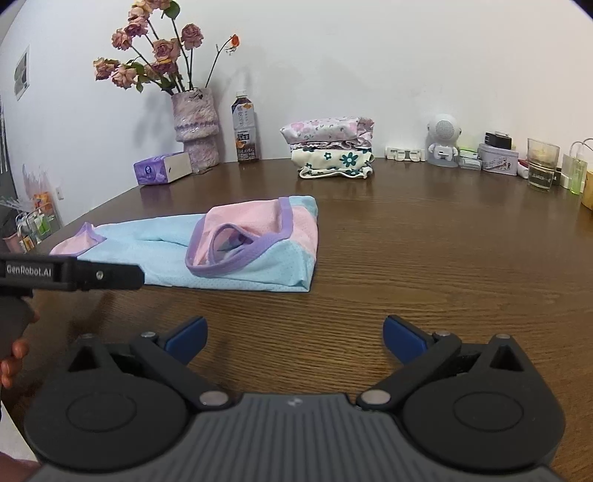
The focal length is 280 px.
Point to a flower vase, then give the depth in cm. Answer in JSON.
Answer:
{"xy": [195, 126], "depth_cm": 68.8}

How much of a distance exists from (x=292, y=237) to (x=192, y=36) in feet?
2.110

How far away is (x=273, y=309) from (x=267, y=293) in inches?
0.84

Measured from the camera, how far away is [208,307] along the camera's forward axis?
0.697 feet

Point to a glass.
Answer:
(542, 163)

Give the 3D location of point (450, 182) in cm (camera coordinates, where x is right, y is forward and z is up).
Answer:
(29.4, 45.9, 12.9)

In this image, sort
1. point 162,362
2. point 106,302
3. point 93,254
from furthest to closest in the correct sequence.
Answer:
point 93,254 → point 106,302 → point 162,362

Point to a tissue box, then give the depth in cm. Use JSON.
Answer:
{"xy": [161, 169], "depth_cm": 62.0}

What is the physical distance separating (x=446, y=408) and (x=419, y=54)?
777mm

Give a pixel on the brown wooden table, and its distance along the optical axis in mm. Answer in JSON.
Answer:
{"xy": [426, 260], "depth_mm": 243}

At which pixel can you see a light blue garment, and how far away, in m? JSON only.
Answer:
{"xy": [237, 260], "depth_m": 0.225}

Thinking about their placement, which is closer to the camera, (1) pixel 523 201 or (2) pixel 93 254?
(2) pixel 93 254

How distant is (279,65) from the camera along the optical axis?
2.127ft

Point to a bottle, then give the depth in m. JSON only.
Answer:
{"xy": [245, 128], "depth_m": 0.699}

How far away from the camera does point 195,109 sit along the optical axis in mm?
663

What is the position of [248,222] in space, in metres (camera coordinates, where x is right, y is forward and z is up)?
(-0.049, 0.284, 0.029)

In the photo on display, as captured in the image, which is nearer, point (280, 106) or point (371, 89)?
point (371, 89)

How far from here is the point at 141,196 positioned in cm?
57.8

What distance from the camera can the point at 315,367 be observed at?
0.155 metres

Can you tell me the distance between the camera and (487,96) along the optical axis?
514mm

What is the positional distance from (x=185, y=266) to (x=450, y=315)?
0.235m

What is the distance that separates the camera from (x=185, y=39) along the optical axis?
51.1cm

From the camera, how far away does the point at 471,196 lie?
0.392 metres
